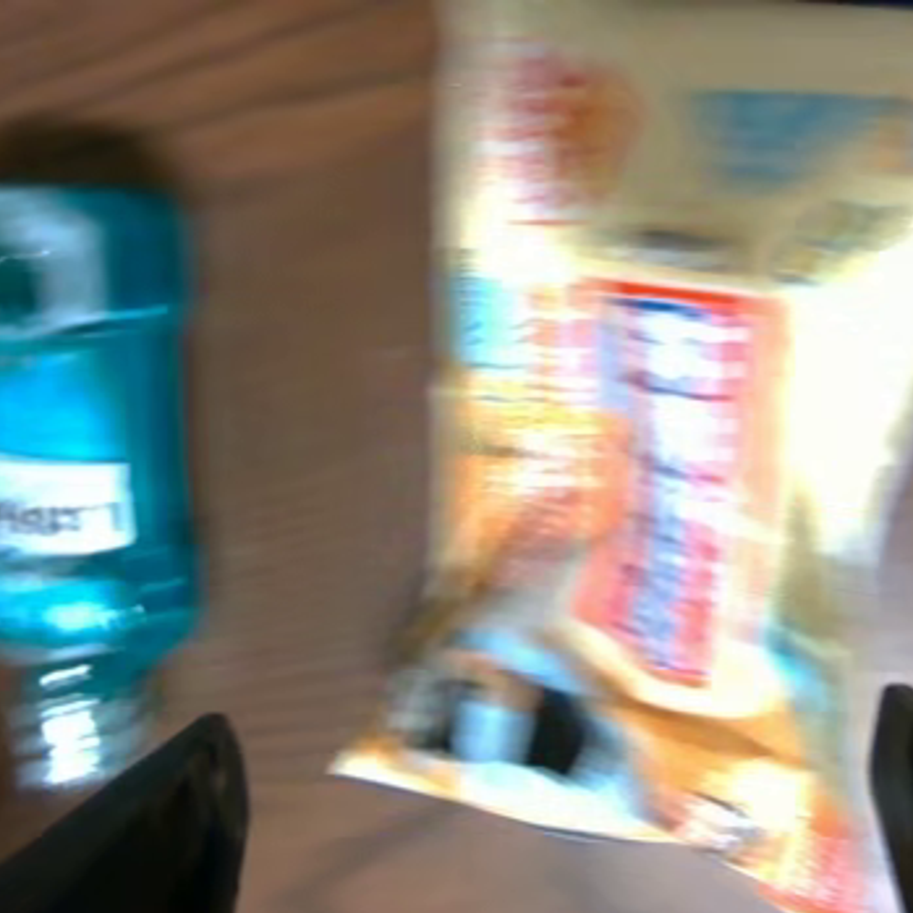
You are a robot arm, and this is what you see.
To put the bottle seen at x=48, y=265 at the image centre by sliding the object itself, should it move right or left?
Answer:
right
If a divider is placed between the packet seen at x=749, y=257 and the bottle seen at x=48, y=265, on which side of it in the image does the packet seen at x=749, y=257 end up, left or right?
Answer:
right
